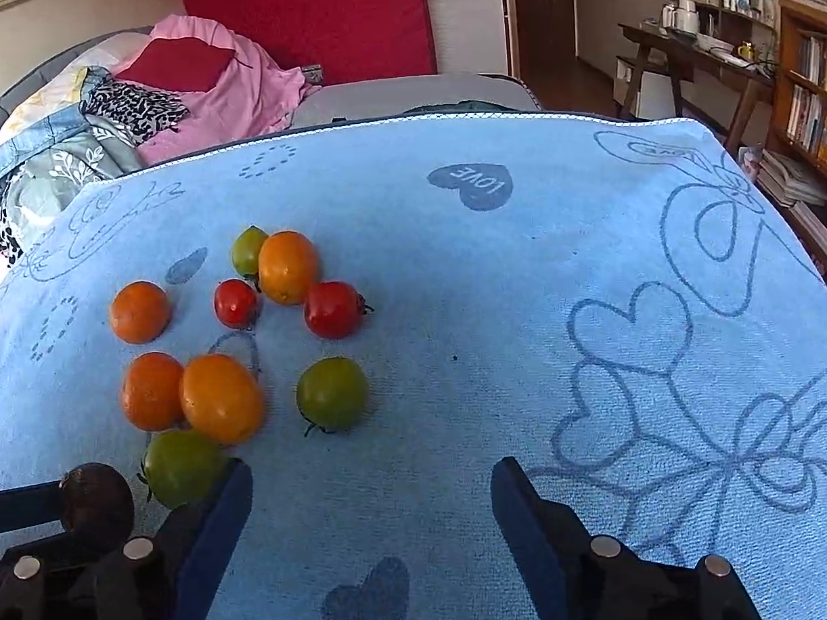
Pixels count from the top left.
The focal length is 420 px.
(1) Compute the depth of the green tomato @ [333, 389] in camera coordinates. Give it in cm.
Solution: Approximately 16.6 centimeters.
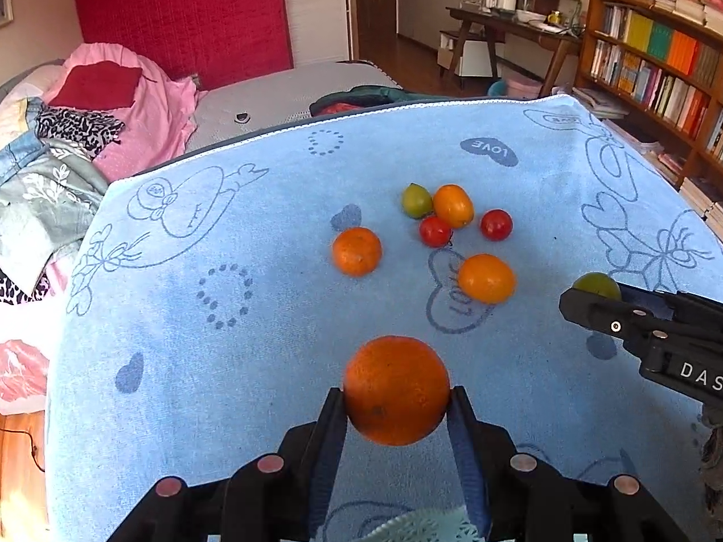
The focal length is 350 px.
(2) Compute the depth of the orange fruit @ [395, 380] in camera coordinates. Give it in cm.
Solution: Approximately 11.0 centimeters.
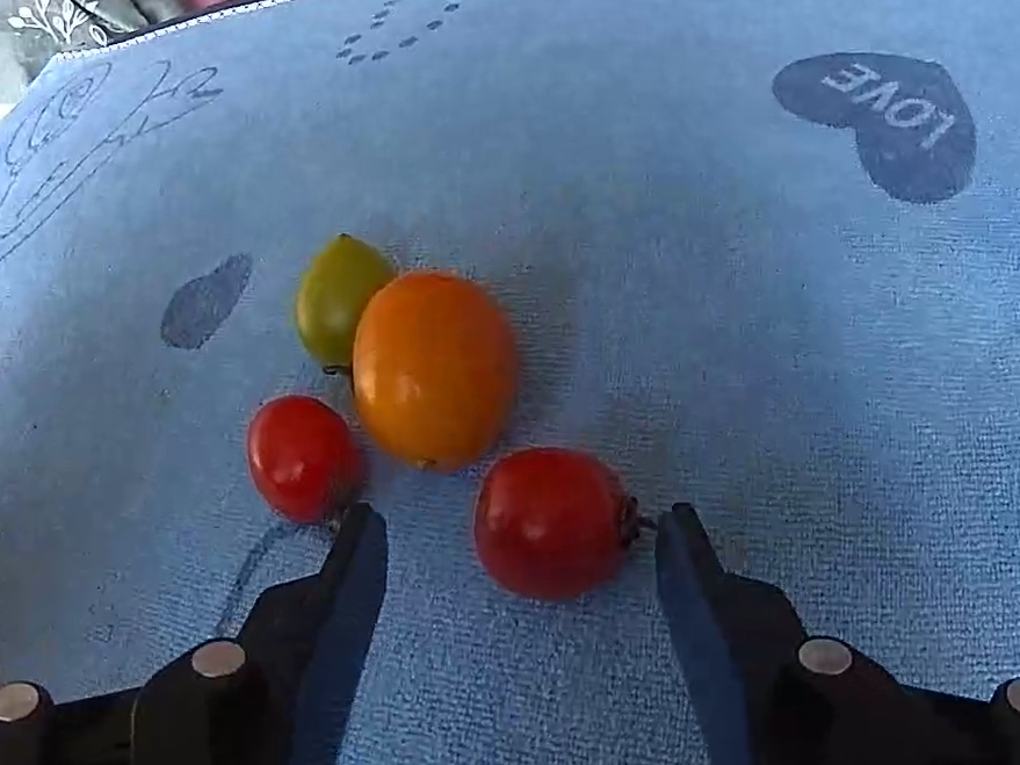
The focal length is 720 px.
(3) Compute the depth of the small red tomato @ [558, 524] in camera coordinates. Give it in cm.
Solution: Approximately 12.0 centimeters.
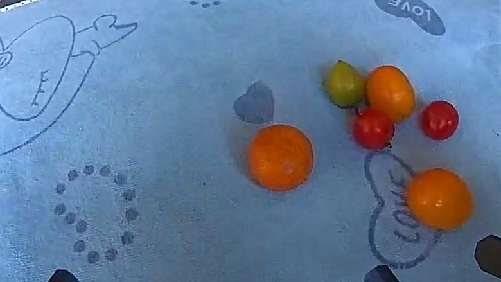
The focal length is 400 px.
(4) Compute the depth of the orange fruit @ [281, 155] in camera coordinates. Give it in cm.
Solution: Approximately 22.2 centimeters.
